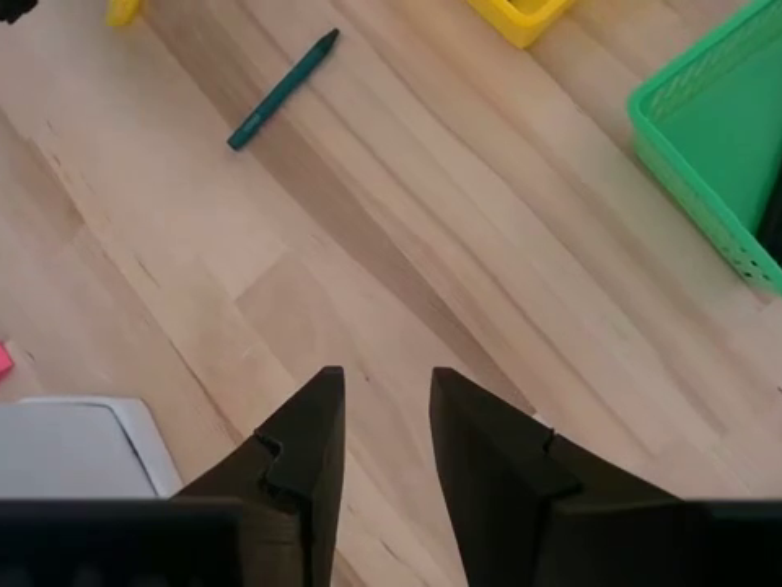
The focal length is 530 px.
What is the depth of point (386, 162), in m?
0.289
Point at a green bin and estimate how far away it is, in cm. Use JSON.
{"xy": [714, 111], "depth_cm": 24.9}
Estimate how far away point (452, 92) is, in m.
0.281
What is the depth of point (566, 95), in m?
0.268
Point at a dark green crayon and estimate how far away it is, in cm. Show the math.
Position in the image: (316, 56)
Edge pixels: (232, 145), (338, 32)
Span in the image = √((338 − 232)² + (145 − 32)²) = 155 px
True span ≈ 8.7 cm
Distance from the camera = focal length × true span ÷ span in the image = 530 × 8.7 ÷ 155 = 29.7 cm
